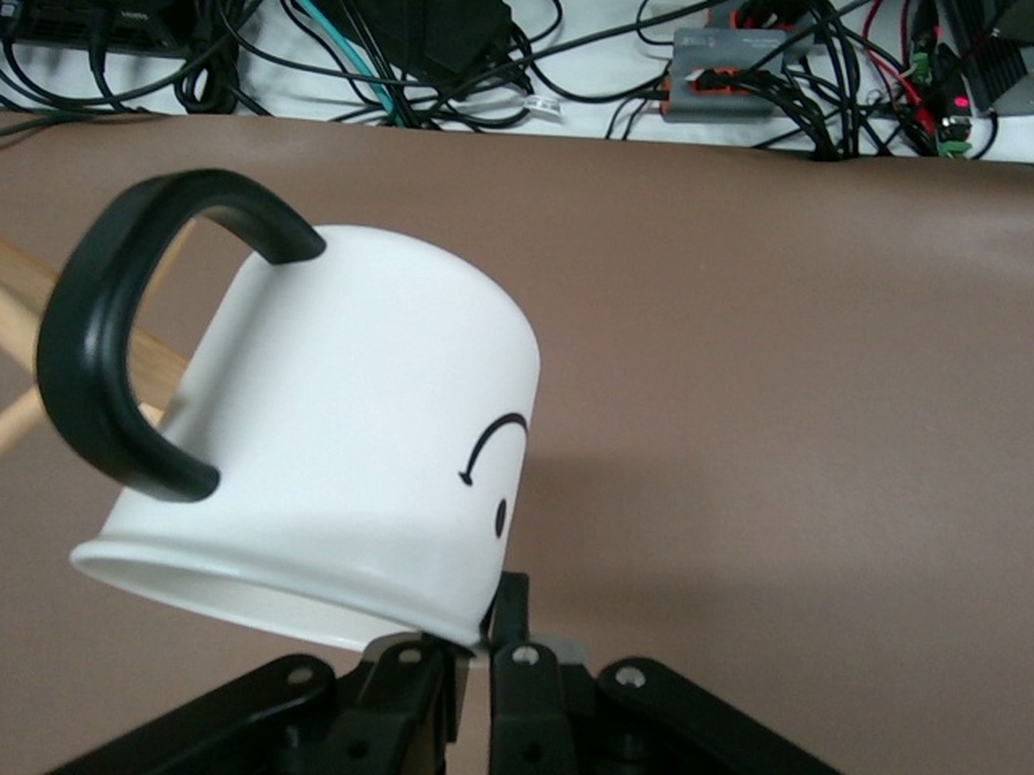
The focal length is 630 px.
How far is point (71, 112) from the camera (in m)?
0.494
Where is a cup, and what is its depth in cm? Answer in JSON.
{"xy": [320, 491], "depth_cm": 12.0}
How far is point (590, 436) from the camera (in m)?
0.463
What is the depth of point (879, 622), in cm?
44.3
